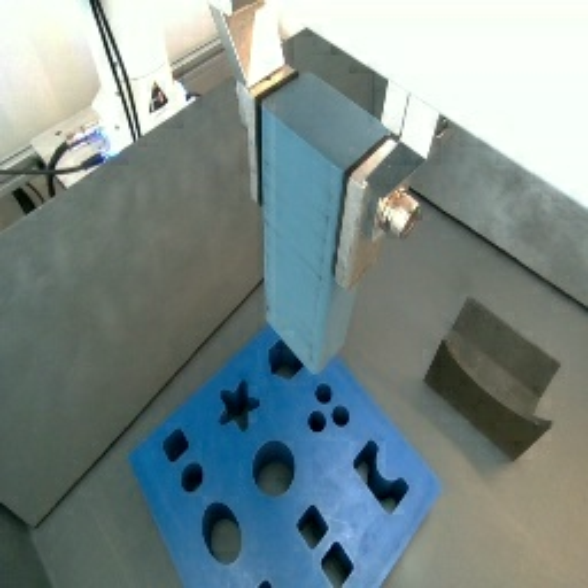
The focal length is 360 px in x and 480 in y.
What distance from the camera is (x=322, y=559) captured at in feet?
1.082

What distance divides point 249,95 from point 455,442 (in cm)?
40.7

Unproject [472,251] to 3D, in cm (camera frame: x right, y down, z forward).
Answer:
(29.2, -5.3, 56.6)

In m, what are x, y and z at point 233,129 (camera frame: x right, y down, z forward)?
(-0.076, -0.176, 0.504)

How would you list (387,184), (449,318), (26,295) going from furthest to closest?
(449,318)
(26,295)
(387,184)

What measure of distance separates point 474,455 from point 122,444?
0.412 m

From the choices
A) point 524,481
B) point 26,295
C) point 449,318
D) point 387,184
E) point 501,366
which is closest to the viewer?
point 387,184

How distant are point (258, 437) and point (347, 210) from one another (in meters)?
0.297

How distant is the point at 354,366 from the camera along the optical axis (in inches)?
18.55

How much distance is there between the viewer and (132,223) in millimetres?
430

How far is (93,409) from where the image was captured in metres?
0.407

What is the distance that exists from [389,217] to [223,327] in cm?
40.9

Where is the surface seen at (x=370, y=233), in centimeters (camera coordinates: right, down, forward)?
(2.8, -1.6, 12.1)

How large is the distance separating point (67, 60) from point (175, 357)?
1.935ft

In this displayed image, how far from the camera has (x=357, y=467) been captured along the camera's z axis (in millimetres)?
392

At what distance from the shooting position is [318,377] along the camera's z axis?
40.8cm

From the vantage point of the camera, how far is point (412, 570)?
1.180 ft

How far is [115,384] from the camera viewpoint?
0.420m

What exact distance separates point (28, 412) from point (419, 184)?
60.8cm

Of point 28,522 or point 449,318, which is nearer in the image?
point 28,522

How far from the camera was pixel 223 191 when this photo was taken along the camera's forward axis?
1.629 ft

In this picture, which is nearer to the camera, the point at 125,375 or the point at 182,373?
the point at 125,375

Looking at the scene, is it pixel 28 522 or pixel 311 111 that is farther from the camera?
pixel 28 522
